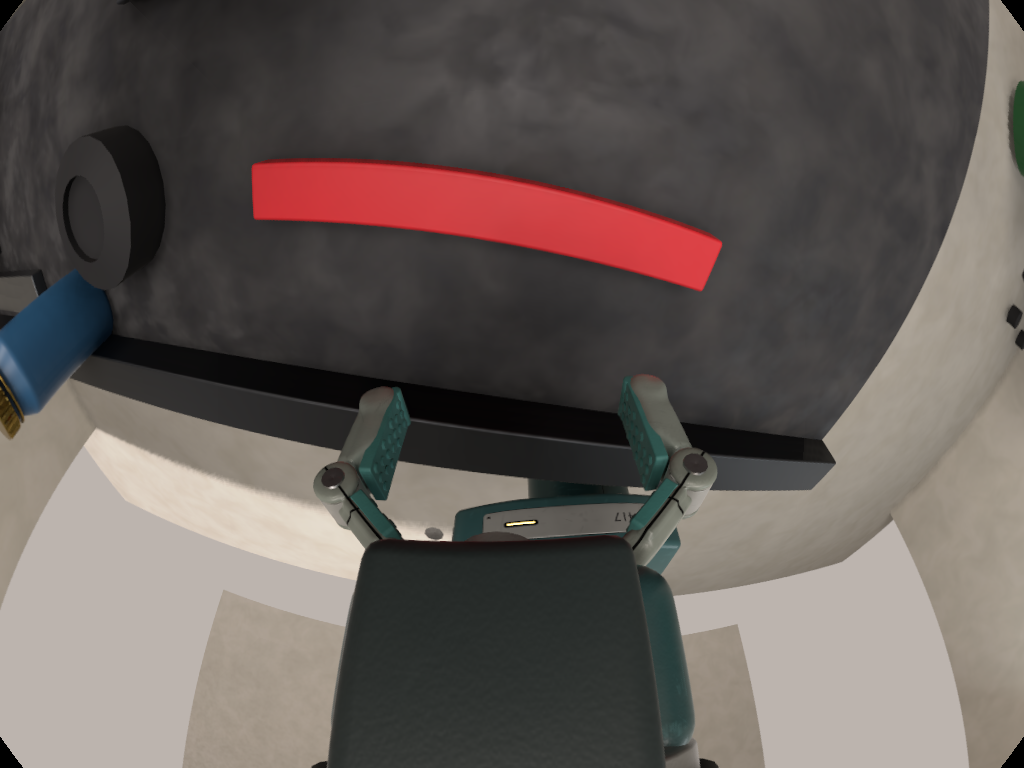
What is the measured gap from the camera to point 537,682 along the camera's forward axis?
0.026m

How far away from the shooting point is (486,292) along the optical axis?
181mm

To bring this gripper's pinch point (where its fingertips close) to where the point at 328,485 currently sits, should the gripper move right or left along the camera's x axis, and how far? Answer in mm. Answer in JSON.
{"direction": "left", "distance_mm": 46}

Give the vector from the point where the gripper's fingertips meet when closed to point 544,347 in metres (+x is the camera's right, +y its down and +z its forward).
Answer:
(0.018, -0.024, 0.082)

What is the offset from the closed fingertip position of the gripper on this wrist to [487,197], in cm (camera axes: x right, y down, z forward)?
(-1.0, -7.9, 1.8)

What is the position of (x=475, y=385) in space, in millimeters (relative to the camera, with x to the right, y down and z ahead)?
(-21, 1, 219)

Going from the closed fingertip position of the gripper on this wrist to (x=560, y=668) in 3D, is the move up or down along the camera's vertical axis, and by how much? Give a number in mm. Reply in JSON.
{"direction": "down", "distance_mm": 21}

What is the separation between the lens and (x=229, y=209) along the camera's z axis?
142 millimetres

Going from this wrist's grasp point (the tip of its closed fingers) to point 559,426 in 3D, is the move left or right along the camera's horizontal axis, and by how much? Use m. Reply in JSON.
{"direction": "right", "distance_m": 0.027}

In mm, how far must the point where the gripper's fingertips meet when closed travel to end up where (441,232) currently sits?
79

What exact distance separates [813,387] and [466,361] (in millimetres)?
258

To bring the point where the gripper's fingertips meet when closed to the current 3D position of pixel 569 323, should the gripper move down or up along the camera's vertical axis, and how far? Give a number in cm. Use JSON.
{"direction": "up", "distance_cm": 3.6}

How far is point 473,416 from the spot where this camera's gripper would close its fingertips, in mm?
89

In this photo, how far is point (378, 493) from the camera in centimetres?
9.7

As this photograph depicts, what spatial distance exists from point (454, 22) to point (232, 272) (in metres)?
0.172

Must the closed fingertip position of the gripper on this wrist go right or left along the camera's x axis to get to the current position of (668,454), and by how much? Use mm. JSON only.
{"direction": "right", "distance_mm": 42}

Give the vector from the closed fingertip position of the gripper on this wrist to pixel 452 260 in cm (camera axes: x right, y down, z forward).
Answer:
(-2.8, -6.3, 5.0)

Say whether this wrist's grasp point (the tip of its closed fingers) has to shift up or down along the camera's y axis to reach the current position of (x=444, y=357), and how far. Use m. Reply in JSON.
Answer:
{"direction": "up", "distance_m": 0.019}

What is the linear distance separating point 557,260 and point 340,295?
11.3 centimetres

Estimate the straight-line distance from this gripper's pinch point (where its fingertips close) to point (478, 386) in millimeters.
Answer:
101
